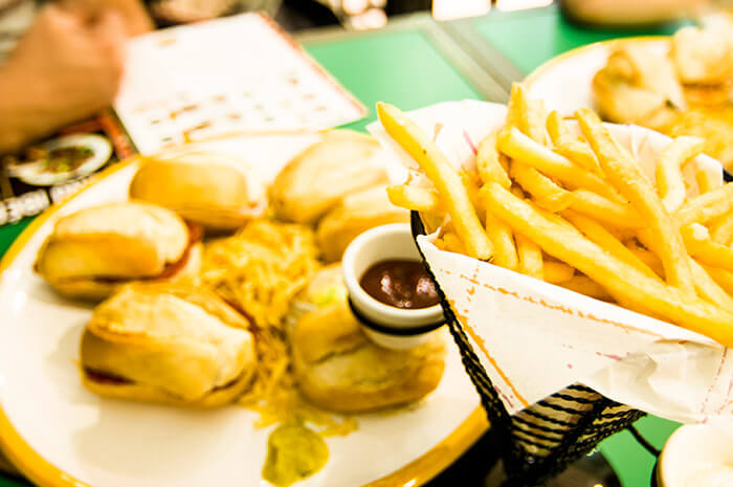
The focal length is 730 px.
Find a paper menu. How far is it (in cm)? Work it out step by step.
Pixel: (225, 85)
Edges: (120, 87), (342, 87)
Apparent size = 342 - 120 = 222 px
True size: about 19.2 cm
Depth = focal length * true size / apparent size = 730 * 19.2 / 222 = 63.1 cm
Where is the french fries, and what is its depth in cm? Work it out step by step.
Pixel: (639, 197)
Edges: (582, 109), (693, 289)
Apparent size = sqrt((693 - 582)^2 + (289 - 109)^2) = 211 px
True size: about 7.6 cm
Depth = focal length * true size / apparent size = 730 * 7.6 / 211 = 26.3 cm
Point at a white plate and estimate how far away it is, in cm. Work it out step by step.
Pixel: (578, 73)
Edges: (531, 96), (667, 37)
Apparent size = sqrt((667 - 531)^2 + (96 - 37)^2) = 148 px
True size: about 11.8 cm
Depth = focal length * true size / apparent size = 730 * 11.8 / 148 = 58.2 cm
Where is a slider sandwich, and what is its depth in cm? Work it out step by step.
Pixel: (167, 347)
Edges: (83, 340), (254, 355)
Apparent size = sqrt((254 - 83)^2 + (355 - 340)^2) = 172 px
True size: about 8.6 cm
Depth = focal length * true size / apparent size = 730 * 8.6 / 172 = 36.5 cm
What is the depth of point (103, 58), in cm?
60.6
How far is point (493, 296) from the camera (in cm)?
25.0
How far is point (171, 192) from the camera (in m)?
0.454
